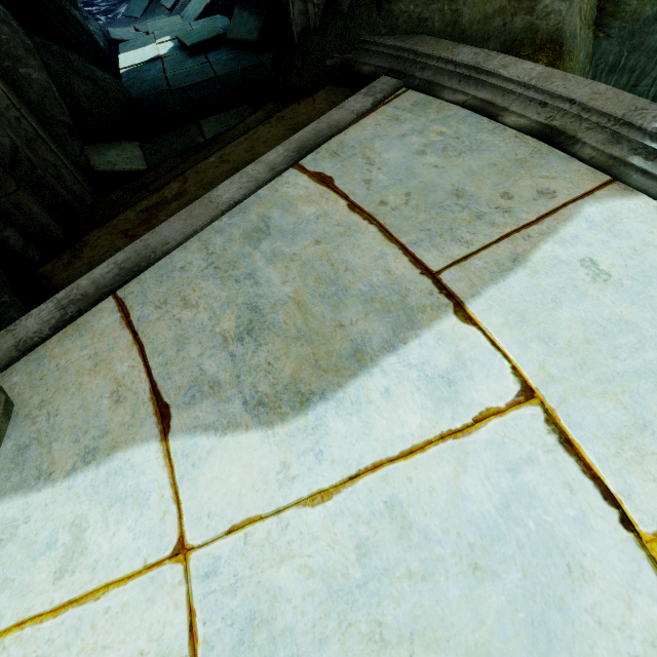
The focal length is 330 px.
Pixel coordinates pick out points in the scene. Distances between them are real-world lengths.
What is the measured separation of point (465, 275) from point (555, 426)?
0.77 meters

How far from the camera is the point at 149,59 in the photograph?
629 centimetres

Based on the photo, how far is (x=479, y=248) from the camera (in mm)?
1716

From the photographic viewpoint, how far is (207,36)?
627 cm

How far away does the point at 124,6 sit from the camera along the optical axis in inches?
362

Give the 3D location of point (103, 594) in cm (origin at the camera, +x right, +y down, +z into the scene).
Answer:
(-77, 91, 112)

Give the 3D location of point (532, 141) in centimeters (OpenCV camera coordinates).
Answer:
(132, -122, 213)

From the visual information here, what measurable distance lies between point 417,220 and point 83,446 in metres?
1.98

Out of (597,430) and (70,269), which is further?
(70,269)

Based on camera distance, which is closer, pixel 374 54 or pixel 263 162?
pixel 263 162

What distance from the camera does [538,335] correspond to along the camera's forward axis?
4.68ft

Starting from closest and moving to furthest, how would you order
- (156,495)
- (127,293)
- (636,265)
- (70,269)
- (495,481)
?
(495,481)
(156,495)
(636,265)
(127,293)
(70,269)

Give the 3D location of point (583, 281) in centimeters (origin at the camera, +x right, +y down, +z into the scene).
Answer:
(120, -22, 154)

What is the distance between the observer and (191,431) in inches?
54.6

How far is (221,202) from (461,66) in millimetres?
2060

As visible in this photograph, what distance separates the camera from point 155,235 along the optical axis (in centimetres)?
203

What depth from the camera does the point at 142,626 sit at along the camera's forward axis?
1065 millimetres

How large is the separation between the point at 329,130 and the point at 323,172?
17.7 inches

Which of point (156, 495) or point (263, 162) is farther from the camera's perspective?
point (263, 162)

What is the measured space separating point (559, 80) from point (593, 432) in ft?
7.36

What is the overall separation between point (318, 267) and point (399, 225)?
536mm

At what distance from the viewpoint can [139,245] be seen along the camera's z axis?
200 cm

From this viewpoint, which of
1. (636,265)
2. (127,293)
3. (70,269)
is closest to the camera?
(636,265)
